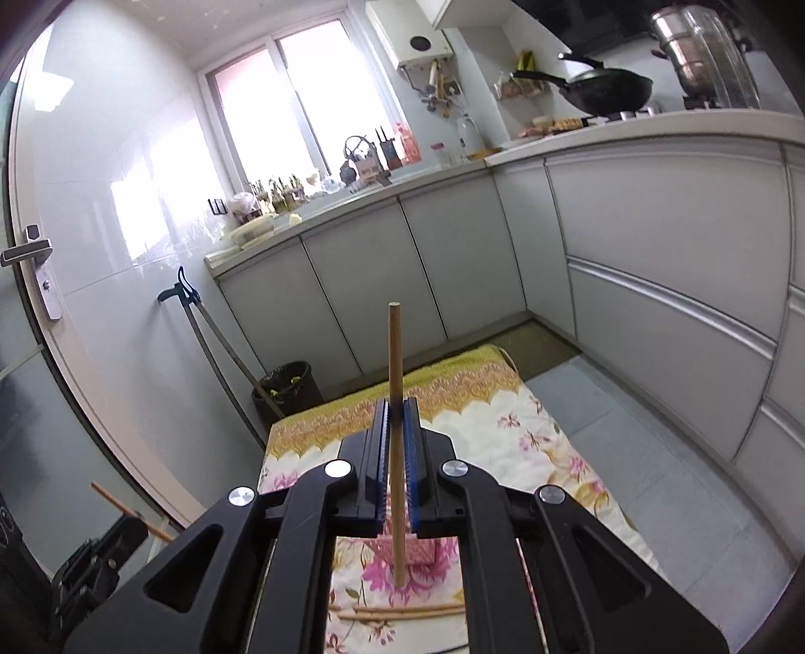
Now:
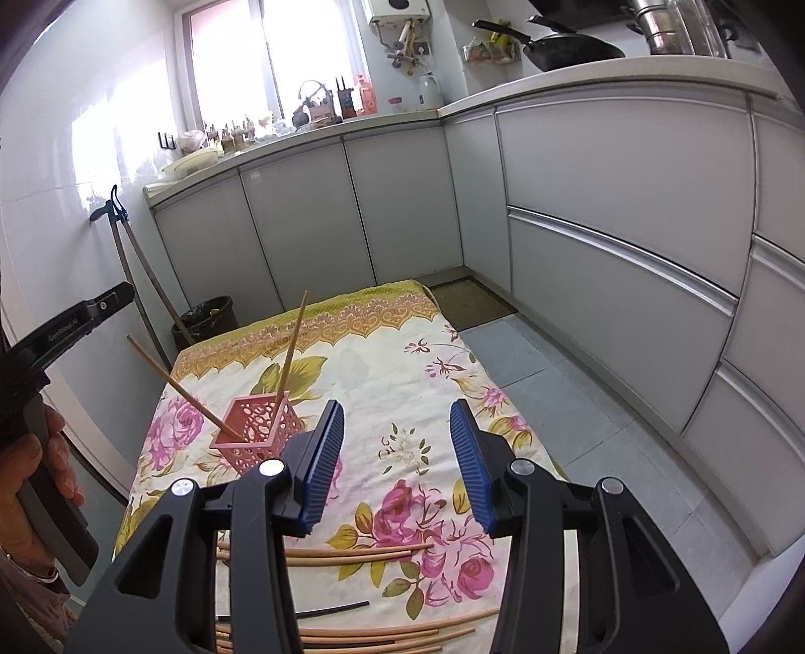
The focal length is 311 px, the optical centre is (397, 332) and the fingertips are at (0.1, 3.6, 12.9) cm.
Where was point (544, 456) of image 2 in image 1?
[617, 512]
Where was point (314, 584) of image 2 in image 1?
[431, 633]
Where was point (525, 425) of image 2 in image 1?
[603, 487]
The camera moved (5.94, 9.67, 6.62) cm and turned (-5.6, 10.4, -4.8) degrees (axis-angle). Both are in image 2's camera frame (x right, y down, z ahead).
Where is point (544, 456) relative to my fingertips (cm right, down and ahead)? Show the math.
Same point in image 1: (617, 512)
Lens distortion: too large to triangulate
Estimated depth: about 28.4 cm
Right of the camera: about 15.6 cm
Down from the camera: about 13.2 cm
Offset = (right, down, depth) - fingertips = (15.6, 13.2, 28.4) - (0.1, 3.6, 12.9) = (15.5, 9.6, 15.5) cm
Between the fingers? no
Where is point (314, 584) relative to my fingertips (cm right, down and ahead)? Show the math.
Same point in image 1: (431, 633)
Lens distortion: too large to triangulate
Estimated depth: about 21.0 cm
Right of the camera: about -7.7 cm
Down from the camera: about 23.5 cm
Offset = (right, down, depth) - fingertips = (-7.7, 23.5, 21.0) - (0.1, 3.6, 12.9) = (-7.8, 19.9, 8.1) cm
Between the fingers? no
